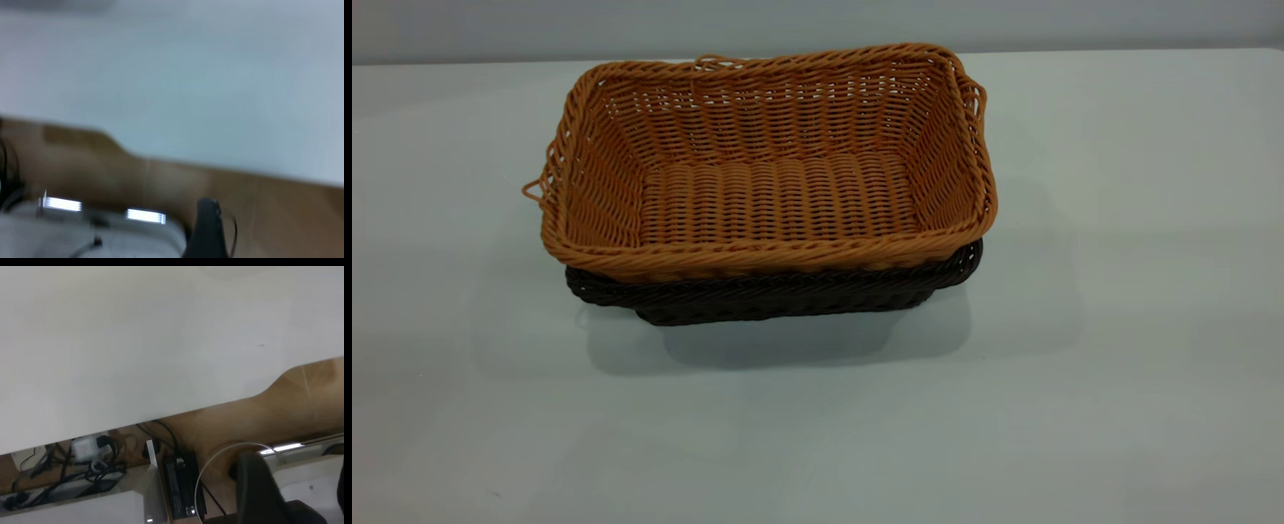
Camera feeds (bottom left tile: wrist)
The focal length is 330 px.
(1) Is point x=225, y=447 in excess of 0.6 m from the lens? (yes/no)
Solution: yes
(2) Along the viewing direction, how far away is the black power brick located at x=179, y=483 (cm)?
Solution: 121.8
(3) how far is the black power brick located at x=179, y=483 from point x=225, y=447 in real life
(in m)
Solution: 0.214
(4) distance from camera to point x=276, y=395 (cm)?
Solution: 121.8
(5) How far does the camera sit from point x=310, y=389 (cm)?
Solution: 121.4
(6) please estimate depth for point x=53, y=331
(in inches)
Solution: 17.2
